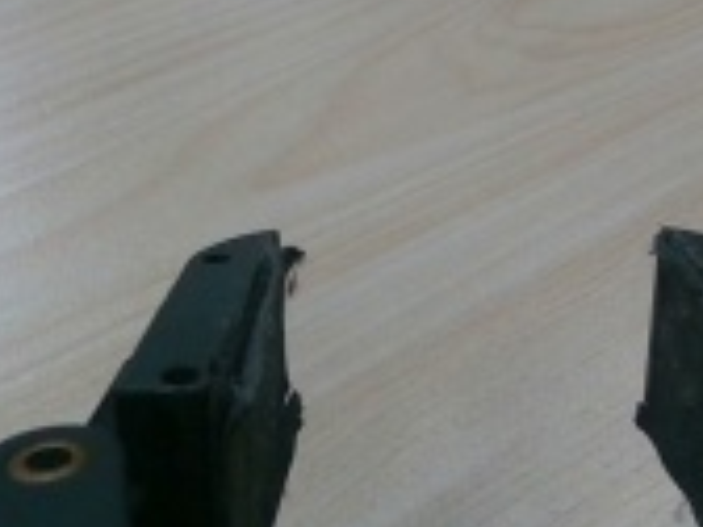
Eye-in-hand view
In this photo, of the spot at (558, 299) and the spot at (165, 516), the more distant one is the spot at (558, 299).
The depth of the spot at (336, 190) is 18.6 cm.
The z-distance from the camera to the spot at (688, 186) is 18.4 cm.
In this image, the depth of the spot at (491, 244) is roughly 17.3 cm.
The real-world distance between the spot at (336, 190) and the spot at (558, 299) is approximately 5.1 cm.
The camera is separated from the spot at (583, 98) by 20.7 cm.
